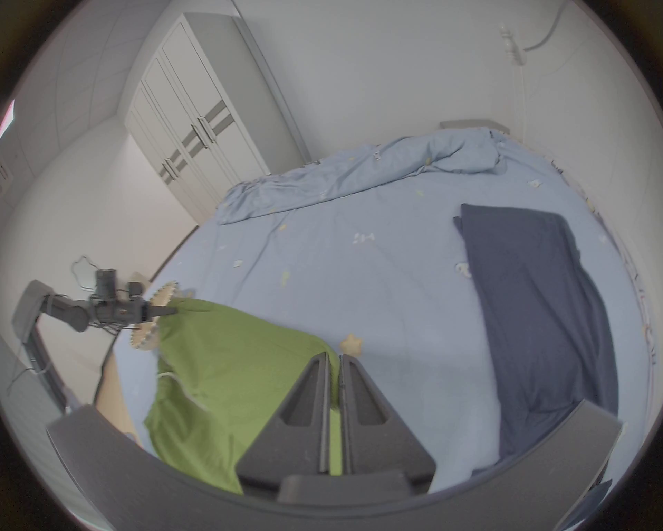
How far apart are the spot at (366, 246) and the spot at (455, 365) in real space, point to point?
~27.4 cm
From the camera's point of view, is the spot at (366, 246) more than 90 cm away? Yes or no?
No
What's the straight distance from the spot at (422, 112) over to the spot at (223, 249)?
Somewhere around 153.1 cm.
Roughly how much farther back than the spot at (396, 177) is the spot at (223, 249)?
My estimate is 12.7 cm.
